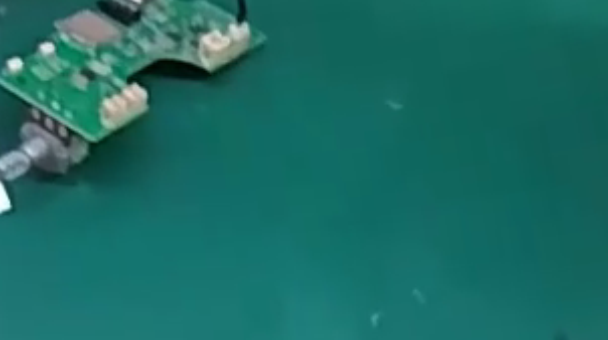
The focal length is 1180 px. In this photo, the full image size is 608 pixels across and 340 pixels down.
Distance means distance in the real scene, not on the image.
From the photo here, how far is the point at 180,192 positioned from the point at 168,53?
0.043m

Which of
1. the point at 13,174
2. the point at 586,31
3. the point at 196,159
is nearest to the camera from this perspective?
the point at 13,174

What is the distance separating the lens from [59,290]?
310 millimetres

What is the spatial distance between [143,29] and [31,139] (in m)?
0.057

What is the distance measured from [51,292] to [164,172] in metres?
0.051

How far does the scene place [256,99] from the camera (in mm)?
357

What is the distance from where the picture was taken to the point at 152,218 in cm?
32.9

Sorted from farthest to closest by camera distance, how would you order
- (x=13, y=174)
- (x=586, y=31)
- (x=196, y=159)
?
(x=586, y=31) → (x=196, y=159) → (x=13, y=174)

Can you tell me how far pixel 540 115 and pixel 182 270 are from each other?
12.0cm

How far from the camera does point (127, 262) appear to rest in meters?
0.320

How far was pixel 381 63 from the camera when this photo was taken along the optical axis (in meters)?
0.370

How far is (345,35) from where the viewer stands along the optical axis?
1.224 feet

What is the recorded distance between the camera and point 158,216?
330 mm

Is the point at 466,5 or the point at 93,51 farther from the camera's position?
the point at 466,5

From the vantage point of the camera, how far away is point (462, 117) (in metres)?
0.360

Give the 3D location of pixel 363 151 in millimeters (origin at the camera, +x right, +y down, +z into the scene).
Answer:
(17, -5, 351)

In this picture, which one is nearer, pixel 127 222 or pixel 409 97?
pixel 127 222

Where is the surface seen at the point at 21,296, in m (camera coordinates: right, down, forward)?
(-0.074, 0.033, 0.306)

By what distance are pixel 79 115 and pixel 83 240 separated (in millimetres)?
35

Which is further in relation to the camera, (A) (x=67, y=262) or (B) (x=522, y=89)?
(B) (x=522, y=89)

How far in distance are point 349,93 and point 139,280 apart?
0.299 feet

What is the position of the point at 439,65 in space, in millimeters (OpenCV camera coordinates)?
(41, -32, 371)

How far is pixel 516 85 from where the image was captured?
14.53 inches
